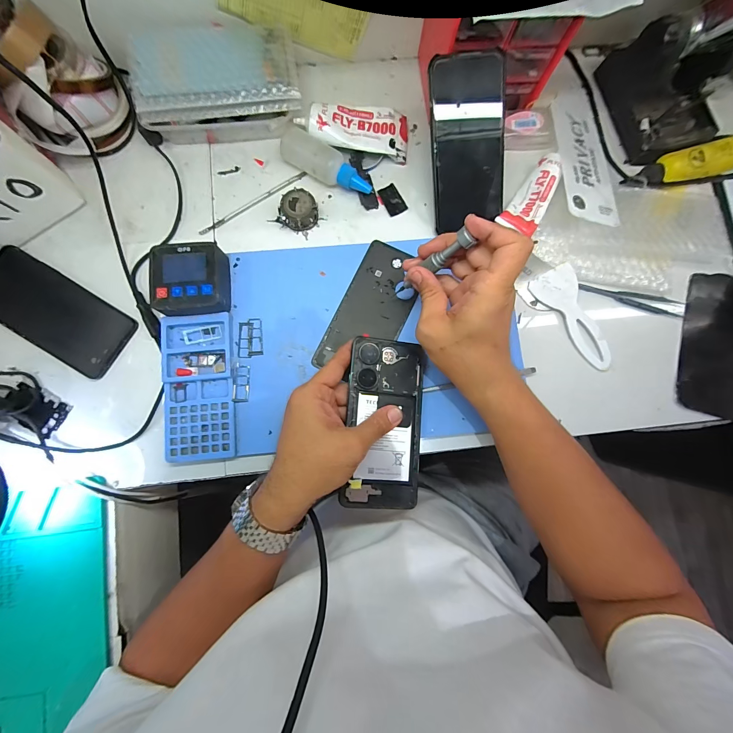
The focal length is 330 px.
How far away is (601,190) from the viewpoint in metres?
0.387

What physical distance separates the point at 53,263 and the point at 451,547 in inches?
20.33

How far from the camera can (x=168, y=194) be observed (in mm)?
380

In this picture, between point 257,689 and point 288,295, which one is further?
point 288,295

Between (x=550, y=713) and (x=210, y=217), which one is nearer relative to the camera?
(x=550, y=713)

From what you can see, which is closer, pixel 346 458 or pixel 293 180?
pixel 346 458

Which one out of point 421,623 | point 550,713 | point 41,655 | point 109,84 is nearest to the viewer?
point 550,713

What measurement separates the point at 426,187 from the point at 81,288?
1.333 feet

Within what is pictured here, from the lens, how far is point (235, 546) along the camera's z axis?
285 millimetres

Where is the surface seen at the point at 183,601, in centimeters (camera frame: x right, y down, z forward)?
(-15.3, 19.7, 27.5)

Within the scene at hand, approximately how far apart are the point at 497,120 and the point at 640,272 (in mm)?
235

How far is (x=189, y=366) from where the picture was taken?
0.345m

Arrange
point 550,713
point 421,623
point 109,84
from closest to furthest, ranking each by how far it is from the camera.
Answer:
point 550,713
point 421,623
point 109,84

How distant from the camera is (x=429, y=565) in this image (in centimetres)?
30.7

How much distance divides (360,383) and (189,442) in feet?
0.604

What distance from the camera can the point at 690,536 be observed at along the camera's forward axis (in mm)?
1105

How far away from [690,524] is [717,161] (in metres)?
1.252

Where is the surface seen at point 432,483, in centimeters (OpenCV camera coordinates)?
(10.4, 18.4, 51.8)

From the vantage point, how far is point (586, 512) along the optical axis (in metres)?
0.279

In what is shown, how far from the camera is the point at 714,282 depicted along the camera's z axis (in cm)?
39.5

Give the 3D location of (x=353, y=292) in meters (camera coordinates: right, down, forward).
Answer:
(-0.015, -0.083, 0.367)

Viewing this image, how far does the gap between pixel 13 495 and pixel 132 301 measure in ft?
0.726

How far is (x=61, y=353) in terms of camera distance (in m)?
0.345
